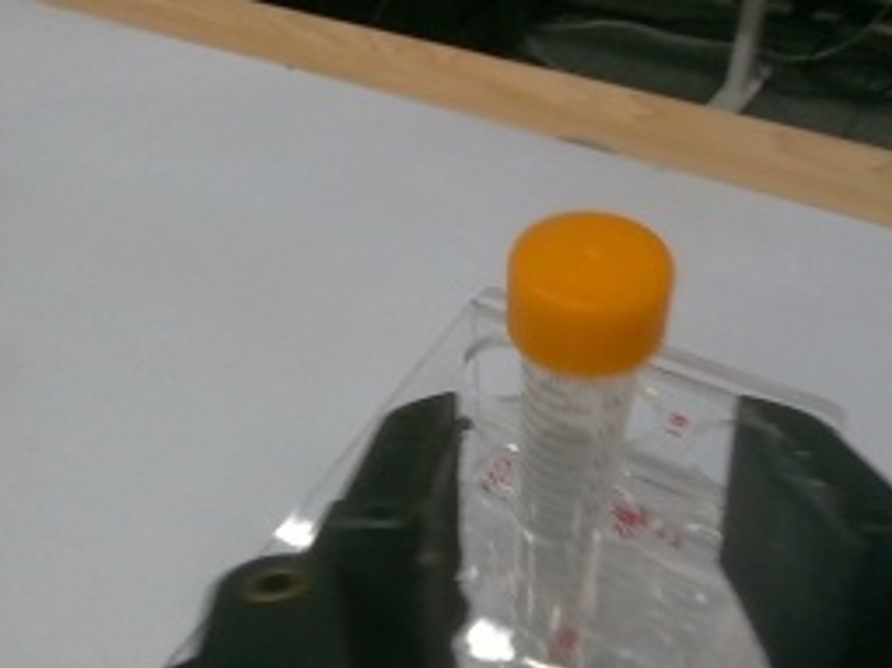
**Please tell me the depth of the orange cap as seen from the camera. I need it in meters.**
It's about 0.092 m away.

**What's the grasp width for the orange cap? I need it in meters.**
The orange cap: about 0.019 m.

